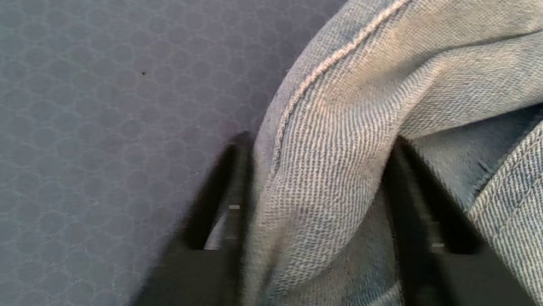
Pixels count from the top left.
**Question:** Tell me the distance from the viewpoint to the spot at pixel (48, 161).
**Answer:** Depth: 122 mm.

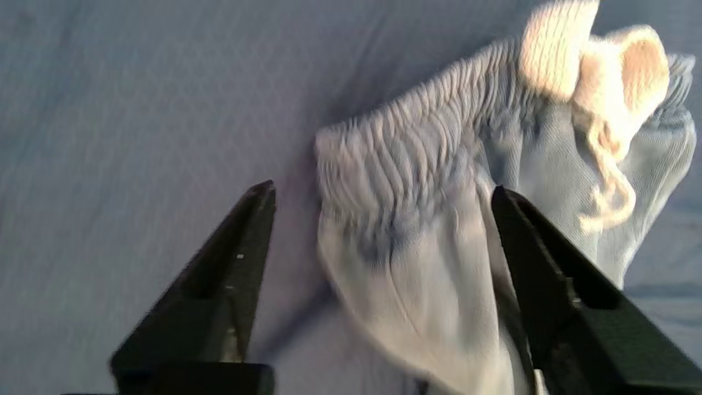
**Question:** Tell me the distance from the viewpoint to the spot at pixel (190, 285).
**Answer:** Depth: 72 mm.

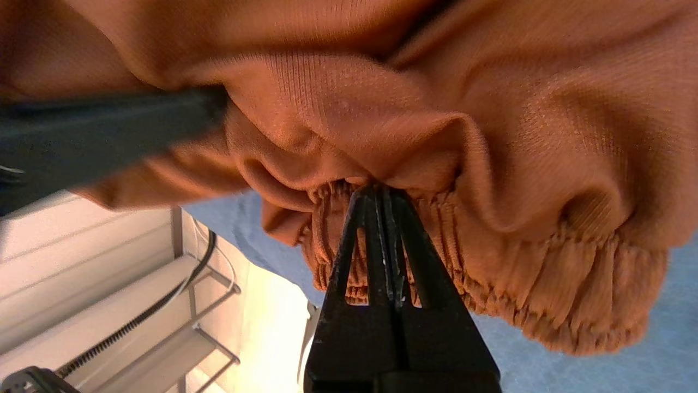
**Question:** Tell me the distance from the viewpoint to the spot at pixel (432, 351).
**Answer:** Depth: 69 mm.

